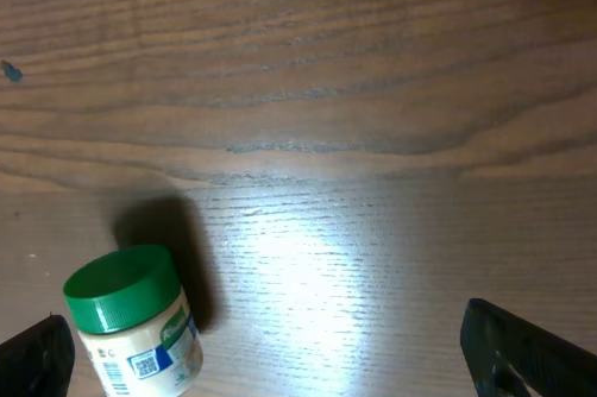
To extend this photo's scene beyond the green lid at (124, 287), continuing away from the gripper, should I add canvas on the right or left edge? left
If the photo is revealed on screen with an upward wipe, which of the barcode at (111, 366) or the green lid at (124, 287) shows up first? the barcode
